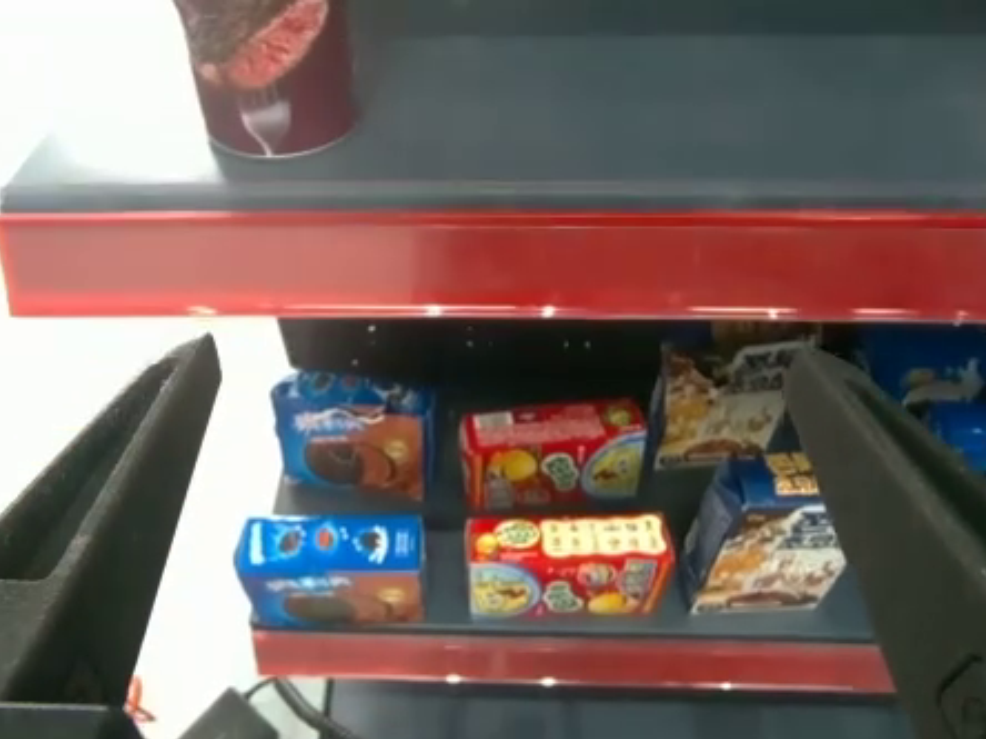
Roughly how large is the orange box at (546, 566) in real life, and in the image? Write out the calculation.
Physical span ≈ 15.3 cm
Endpoints: (469, 569), (674, 562)
Span in pixels = √((674 - 469)² + (569 - 562)²) = 205 px
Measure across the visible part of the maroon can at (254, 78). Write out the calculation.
Physical span ≈ 6.0 cm
Endpoints: (196, 78), (349, 78)
Span in pixels = 349 - 196 = 153 px
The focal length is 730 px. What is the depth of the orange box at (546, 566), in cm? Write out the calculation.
Distance from the camera = focal length × physical span / span in pixels = 730 × 15.3 / 205 = 54.5 cm
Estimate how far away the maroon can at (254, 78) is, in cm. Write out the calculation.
Distance from the camera = focal length × physical span / span in pixels = 730 × 6.0 / 153 = 28.6 cm
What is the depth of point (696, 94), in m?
0.327
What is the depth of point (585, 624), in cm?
58.5
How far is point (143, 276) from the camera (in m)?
0.294
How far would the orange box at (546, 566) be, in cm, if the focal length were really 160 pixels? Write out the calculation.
Distance from the camera = focal length × physical span / span in pixels = 160 × 15.3 / 205 = 11.9 cm
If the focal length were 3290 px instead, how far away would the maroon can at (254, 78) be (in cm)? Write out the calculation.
Distance from the camera = focal length × physical span / span in pixels = 3290 × 6.0 / 153 = 129.0 cm
